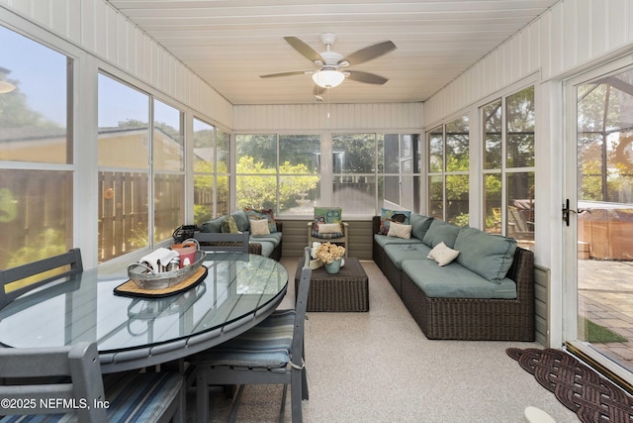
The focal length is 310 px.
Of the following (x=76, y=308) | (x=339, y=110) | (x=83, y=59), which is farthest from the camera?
(x=339, y=110)

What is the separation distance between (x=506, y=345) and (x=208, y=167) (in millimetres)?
4423

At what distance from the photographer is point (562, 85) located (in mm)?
2621

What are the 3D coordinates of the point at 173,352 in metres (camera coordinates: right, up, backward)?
(-0.53, -0.52, -1.15)

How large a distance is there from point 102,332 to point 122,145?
223 cm

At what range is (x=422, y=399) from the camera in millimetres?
1969

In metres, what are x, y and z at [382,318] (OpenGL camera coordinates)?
(0.67, -1.09, -3.20)

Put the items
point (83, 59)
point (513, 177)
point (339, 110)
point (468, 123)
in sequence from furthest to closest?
1. point (339, 110)
2. point (468, 123)
3. point (513, 177)
4. point (83, 59)

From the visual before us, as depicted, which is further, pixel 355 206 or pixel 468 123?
pixel 355 206

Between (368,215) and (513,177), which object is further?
(368,215)

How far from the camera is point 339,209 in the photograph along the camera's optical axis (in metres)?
5.66

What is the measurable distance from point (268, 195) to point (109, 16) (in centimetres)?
386

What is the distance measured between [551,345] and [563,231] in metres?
0.95

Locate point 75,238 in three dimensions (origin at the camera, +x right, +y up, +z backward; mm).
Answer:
(-1813, -201, -2348)

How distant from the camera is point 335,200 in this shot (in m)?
6.04

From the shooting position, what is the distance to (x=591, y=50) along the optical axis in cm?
221

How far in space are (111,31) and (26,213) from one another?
1645mm

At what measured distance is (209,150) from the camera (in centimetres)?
496

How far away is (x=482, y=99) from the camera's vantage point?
3.76 metres

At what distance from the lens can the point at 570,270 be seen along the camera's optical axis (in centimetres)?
258

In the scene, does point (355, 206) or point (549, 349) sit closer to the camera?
point (549, 349)

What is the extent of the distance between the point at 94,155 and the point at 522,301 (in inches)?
149

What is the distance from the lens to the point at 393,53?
11.7ft
